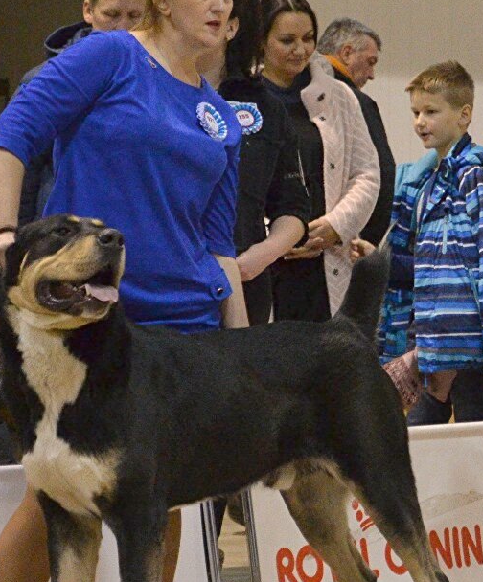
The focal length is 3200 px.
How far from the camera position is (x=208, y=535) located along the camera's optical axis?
9.50m

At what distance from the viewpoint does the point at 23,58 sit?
26198 millimetres

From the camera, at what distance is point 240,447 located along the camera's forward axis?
7.77m

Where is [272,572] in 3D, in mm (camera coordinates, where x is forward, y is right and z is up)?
(9645, 94, -850)

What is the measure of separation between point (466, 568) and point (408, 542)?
2398 millimetres

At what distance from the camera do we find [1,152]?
293 inches

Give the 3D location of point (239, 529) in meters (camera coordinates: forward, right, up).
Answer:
(14.52, -0.01, -1.08)

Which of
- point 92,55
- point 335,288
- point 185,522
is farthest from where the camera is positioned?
point 335,288

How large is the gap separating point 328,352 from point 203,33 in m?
0.90

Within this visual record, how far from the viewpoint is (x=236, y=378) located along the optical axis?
25.6 ft

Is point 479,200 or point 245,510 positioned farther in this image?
point 479,200

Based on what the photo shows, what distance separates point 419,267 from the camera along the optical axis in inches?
480

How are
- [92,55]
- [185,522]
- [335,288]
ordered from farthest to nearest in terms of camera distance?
1. [335,288]
2. [185,522]
3. [92,55]

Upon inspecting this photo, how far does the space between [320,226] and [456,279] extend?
0.75m

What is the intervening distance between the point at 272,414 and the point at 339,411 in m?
0.22

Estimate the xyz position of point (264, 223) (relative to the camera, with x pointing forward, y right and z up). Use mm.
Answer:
(10796, 79, 227)

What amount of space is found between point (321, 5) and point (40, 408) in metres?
13.5

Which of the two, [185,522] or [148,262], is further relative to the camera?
[185,522]

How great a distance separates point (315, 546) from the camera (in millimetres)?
8621

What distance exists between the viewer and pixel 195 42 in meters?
7.82

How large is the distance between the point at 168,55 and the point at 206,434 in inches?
37.5

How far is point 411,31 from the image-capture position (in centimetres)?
2131

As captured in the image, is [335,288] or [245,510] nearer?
[245,510]
